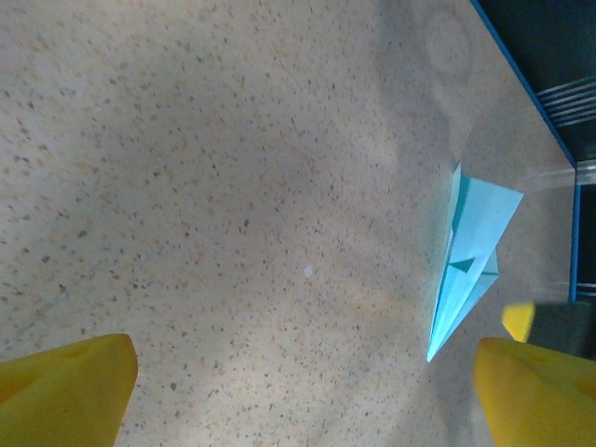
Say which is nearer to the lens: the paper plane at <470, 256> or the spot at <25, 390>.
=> spot at <25, 390>
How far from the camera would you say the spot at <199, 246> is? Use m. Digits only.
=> 0.217
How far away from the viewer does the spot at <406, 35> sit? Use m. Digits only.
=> 0.373
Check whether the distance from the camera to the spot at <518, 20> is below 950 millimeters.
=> yes
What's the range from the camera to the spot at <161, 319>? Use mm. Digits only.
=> 200
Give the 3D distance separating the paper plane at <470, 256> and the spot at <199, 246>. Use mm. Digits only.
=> 294
